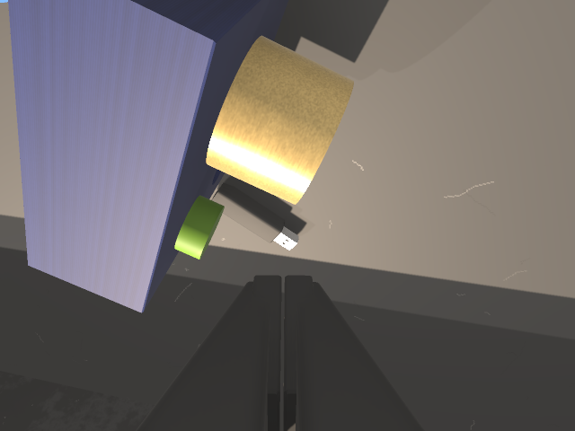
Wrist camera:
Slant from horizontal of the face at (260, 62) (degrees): 67
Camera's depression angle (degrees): 48
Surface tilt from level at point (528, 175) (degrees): 0
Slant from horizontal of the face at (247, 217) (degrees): 2
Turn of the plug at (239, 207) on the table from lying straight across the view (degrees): 34
